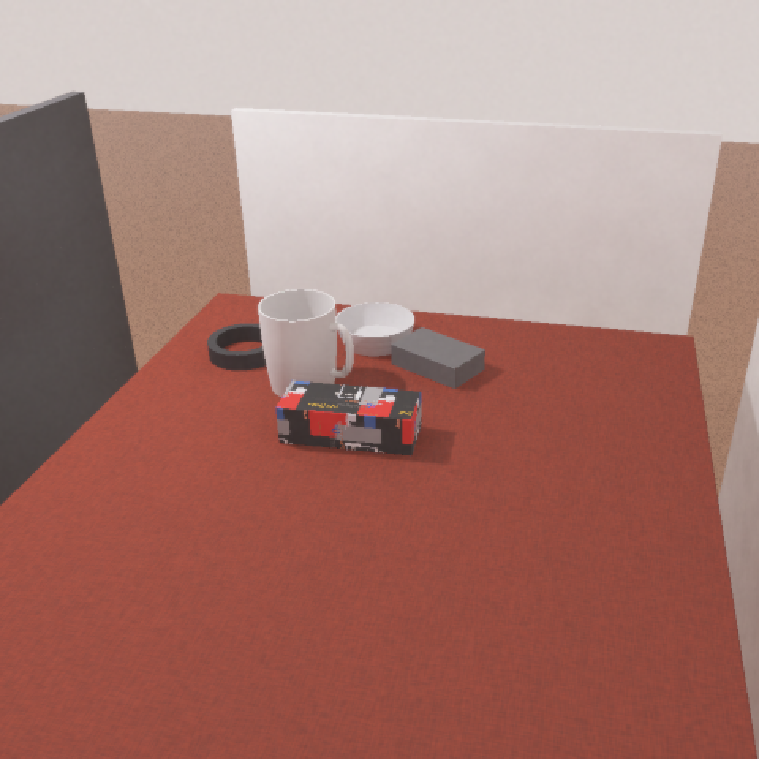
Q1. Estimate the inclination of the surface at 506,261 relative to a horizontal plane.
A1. Around 90 deg.

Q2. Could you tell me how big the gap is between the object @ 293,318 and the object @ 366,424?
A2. Around 30 mm.

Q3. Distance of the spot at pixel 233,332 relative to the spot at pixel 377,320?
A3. Around 212 mm.

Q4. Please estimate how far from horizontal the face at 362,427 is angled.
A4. Around 90 deg.

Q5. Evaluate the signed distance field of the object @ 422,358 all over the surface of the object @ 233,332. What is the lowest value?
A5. Around 162 mm.

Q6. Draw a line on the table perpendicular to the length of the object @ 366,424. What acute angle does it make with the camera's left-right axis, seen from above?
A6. Around 77 deg.

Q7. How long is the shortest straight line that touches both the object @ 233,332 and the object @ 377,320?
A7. Around 82 mm.

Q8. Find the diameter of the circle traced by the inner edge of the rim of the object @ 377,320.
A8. Around 111 mm.

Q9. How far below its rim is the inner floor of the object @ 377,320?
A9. Around 33 mm.

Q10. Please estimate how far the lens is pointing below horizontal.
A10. Around 30 deg.

